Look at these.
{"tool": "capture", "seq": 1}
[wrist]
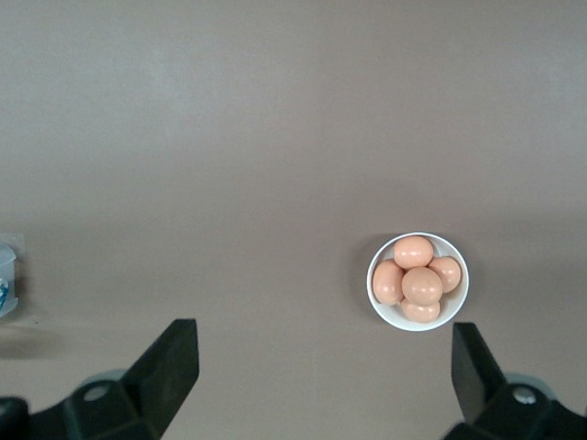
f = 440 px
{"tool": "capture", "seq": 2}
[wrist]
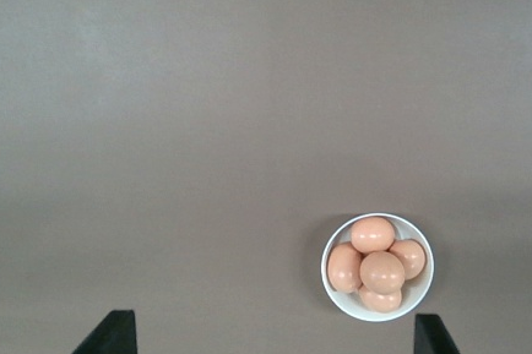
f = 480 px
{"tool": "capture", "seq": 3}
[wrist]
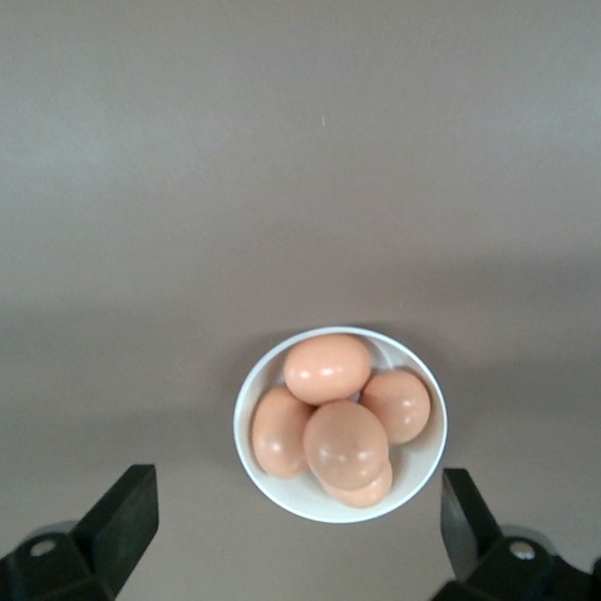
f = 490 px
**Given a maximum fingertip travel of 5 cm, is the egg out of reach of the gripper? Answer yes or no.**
Yes

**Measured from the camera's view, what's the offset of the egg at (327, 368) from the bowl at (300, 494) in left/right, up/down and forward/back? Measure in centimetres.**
Right: 1.7 cm, up: 7.8 cm, back: 2.2 cm

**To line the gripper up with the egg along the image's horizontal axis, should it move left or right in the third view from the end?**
Right

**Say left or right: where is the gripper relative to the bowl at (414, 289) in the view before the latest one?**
Left

